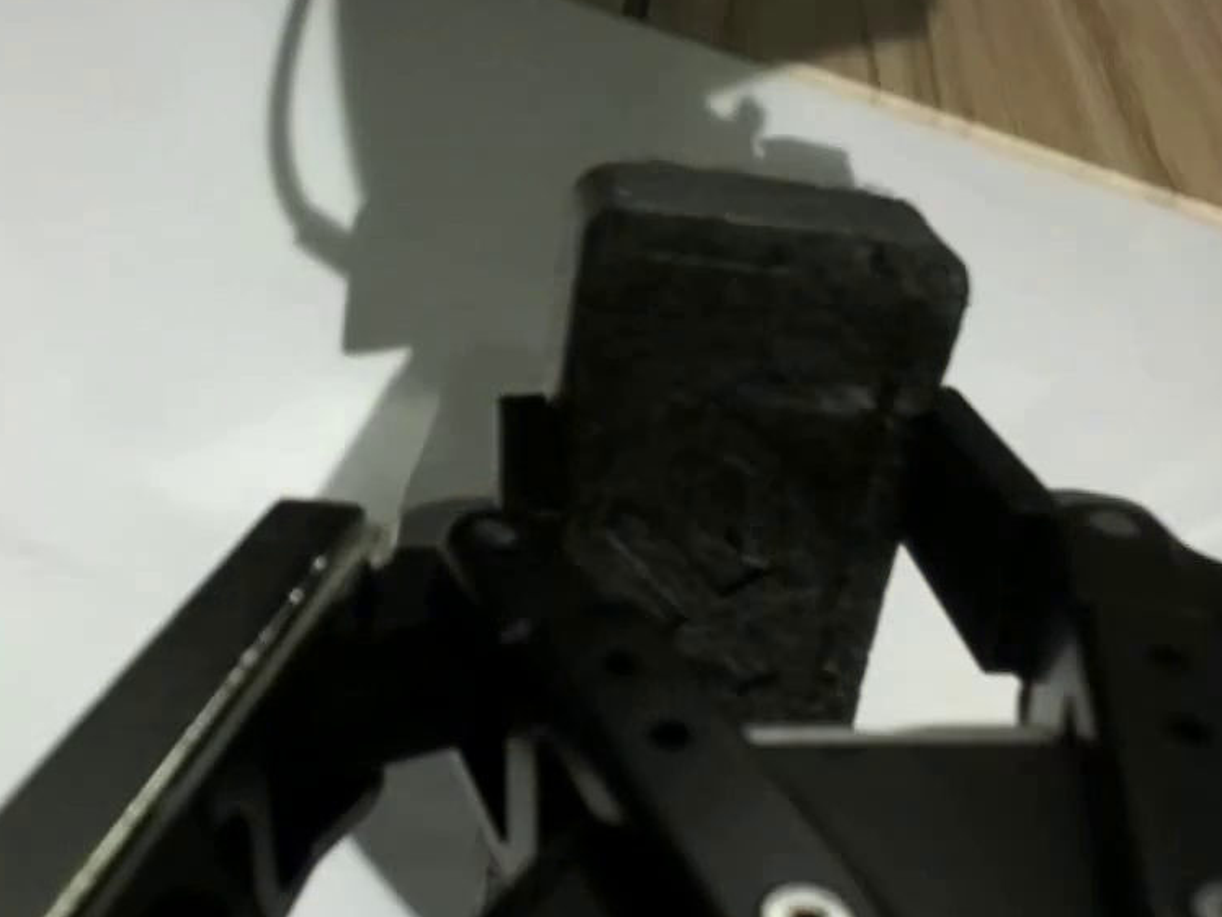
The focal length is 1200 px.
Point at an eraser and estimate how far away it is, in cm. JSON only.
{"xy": [767, 303], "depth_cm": 14.8}
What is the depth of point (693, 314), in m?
0.149
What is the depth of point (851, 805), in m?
0.089
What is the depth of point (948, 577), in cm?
15.1
